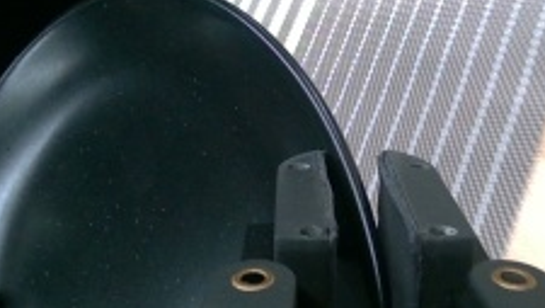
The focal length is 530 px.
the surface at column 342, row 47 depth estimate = 26.9 cm
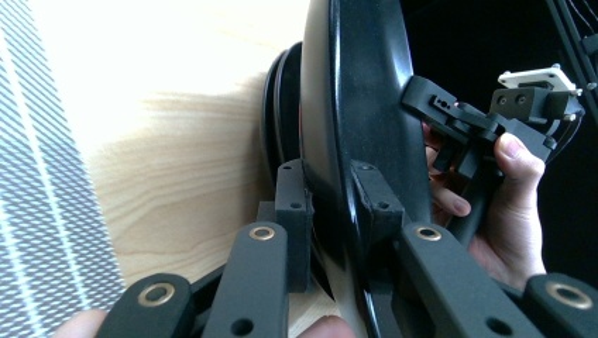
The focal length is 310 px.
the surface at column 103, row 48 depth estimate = 13.4 cm
